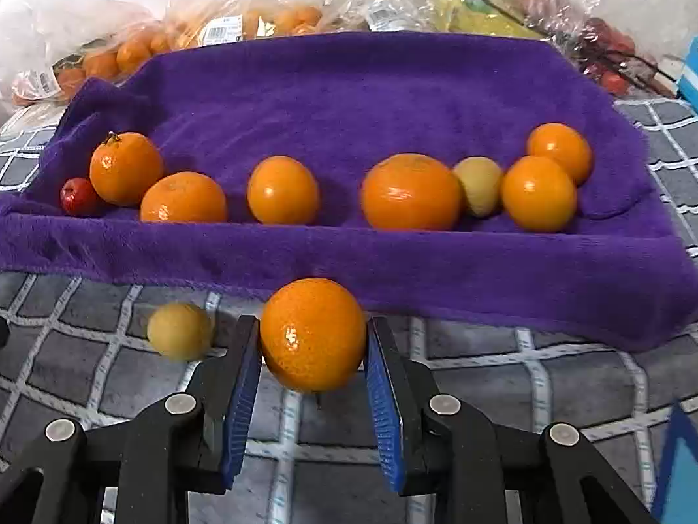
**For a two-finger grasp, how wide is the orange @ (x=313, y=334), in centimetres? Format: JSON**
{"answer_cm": 2.9}

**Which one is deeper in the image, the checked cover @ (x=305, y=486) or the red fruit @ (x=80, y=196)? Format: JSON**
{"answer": "red fruit"}

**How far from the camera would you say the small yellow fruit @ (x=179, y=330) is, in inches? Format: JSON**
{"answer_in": 5.6}

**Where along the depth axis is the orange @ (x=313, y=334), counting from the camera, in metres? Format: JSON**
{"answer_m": 0.102}

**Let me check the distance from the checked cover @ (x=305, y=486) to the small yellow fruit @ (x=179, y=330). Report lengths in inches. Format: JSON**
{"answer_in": 2.8}

